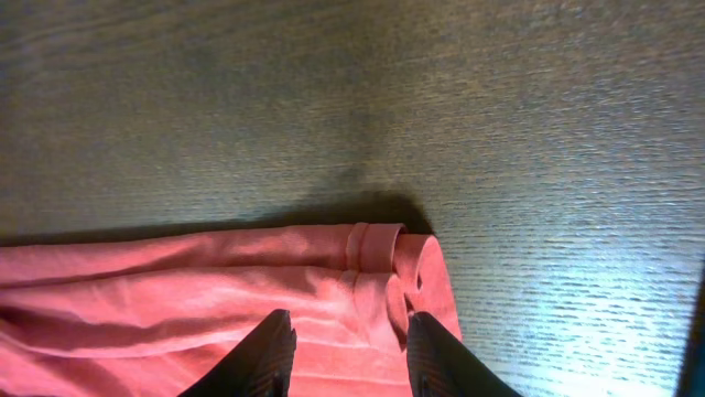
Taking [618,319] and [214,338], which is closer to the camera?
[618,319]

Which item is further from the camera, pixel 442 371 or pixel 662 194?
pixel 662 194

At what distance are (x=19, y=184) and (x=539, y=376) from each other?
28.3cm

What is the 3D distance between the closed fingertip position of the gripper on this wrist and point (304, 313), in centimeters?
6.0

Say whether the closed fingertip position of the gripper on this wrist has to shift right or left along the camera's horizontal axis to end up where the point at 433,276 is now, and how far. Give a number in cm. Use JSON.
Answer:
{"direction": "right", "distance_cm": 3.3}

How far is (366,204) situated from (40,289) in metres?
0.200

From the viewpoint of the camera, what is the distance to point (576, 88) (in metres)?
0.114

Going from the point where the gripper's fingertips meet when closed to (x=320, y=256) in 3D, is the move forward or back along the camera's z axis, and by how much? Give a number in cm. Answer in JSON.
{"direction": "forward", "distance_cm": 5.2}

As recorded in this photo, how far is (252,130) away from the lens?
150 mm

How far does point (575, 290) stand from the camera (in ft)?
0.436

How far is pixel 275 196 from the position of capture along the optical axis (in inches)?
6.15

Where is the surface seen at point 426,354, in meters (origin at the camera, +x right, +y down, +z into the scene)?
(0.016, 0.033, 0.075)

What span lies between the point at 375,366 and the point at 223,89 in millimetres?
137

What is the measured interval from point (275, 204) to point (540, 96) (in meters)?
0.110

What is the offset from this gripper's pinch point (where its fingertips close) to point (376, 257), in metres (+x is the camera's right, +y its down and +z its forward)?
(0.010, -0.013, 0.038)

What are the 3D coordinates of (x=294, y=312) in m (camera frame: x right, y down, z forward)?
(-0.023, 0.049, 0.152)

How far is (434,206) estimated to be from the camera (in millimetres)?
138

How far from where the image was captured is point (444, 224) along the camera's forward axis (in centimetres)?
13.9

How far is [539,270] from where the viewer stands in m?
0.134

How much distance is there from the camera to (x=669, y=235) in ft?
0.390

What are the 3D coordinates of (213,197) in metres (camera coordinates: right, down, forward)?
(-0.063, 0.000, 0.166)

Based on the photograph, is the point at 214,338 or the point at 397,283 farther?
the point at 214,338

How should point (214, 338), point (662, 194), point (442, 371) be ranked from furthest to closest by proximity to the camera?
point (214, 338) → point (662, 194) → point (442, 371)

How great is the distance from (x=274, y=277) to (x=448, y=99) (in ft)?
0.321

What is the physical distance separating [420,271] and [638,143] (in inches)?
3.25

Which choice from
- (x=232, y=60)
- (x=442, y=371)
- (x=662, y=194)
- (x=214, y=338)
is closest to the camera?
(x=442, y=371)

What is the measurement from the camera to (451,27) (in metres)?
0.119
